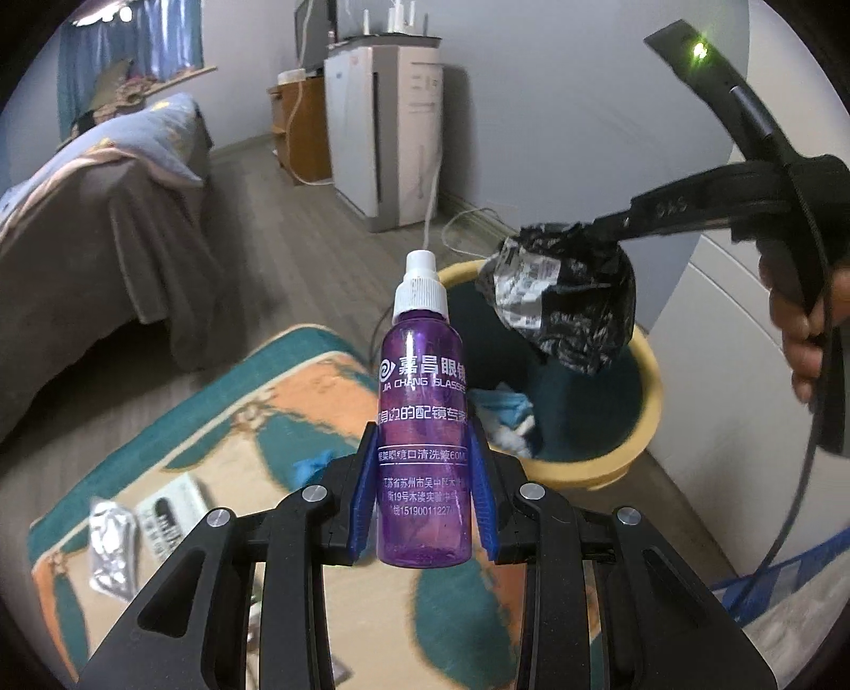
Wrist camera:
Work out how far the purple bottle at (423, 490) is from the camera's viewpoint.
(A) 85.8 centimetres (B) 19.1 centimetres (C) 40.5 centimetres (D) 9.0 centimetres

(D) 9.0 centimetres

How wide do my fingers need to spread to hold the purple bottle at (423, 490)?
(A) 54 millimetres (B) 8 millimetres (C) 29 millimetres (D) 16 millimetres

(C) 29 millimetres

